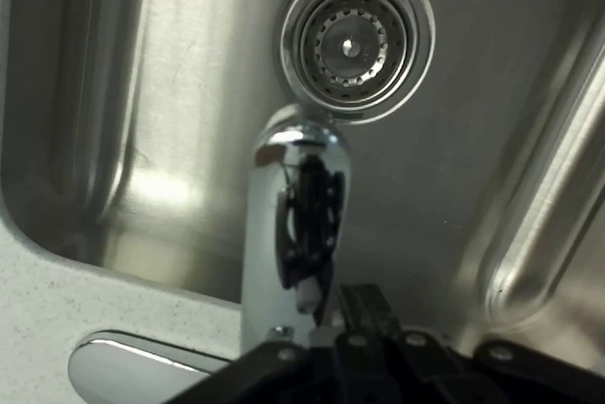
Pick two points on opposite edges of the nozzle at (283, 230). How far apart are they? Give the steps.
Real span ≈ 2.6 cm
Edges: (246, 227), (340, 236)
Apparent span = √((340 − 246)² + (236 − 227)²) = 94 px
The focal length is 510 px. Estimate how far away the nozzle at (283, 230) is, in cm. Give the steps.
Depth = focal length × real span ÷ apparent span = 510 × 2.6 ÷ 94 = 14.1 cm
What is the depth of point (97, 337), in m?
0.316
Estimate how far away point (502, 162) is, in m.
0.412
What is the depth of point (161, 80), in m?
0.415
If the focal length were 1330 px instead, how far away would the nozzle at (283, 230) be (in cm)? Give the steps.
Depth = focal length × real span ÷ apparent span = 1330 × 2.6 ÷ 94 = 36.8 cm
